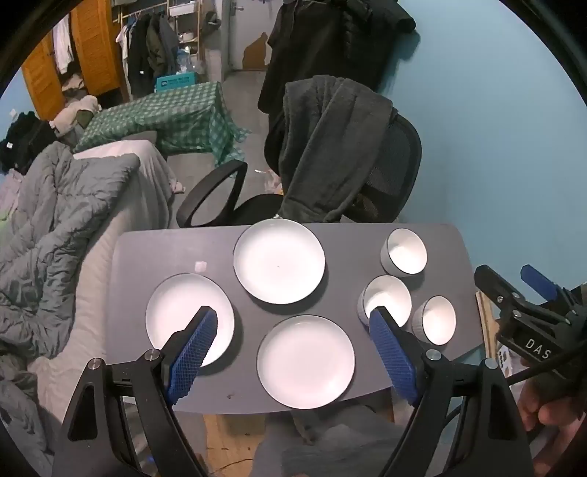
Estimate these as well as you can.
Straight-line distance, the dark grey garment seen at [337, 121] to the small white plate seen at [280, 262] (m)?
Approximately 0.317 m.
What's the actual width across the small white plate seen at [280, 262] (m)?
Approximately 0.167 m.
What's the distance from my viewpoint to the small white plate seen at [280, 262] (m)?
Approximately 0.409 m.
